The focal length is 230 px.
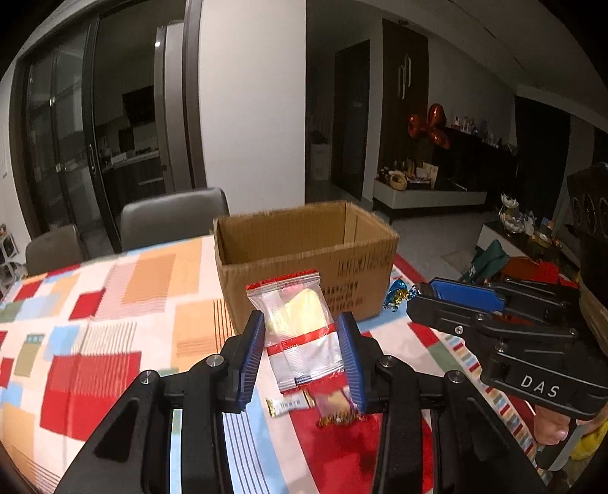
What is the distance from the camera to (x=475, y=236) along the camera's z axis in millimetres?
2158

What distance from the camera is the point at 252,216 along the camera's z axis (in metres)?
0.35

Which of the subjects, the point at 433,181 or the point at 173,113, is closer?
the point at 173,113

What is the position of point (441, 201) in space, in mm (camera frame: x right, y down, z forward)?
(1644, -671, 2325)

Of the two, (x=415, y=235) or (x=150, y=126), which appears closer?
(x=415, y=235)

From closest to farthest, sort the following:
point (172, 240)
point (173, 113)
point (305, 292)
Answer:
point (305, 292) < point (172, 240) < point (173, 113)

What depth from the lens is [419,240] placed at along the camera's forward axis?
2.02 metres

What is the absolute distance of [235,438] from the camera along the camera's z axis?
0.680 feet

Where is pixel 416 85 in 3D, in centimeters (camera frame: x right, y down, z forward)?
(126.2, -188.6, 179.3)

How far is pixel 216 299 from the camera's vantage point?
1.331 feet

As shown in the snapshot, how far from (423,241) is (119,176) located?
3832mm

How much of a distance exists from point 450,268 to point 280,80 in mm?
1847

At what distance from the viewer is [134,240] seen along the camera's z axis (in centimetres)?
58.2

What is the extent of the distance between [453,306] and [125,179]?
3.62 metres

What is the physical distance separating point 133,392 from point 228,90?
1332 millimetres

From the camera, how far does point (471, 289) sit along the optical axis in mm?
123

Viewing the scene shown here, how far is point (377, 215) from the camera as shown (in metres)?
2.44
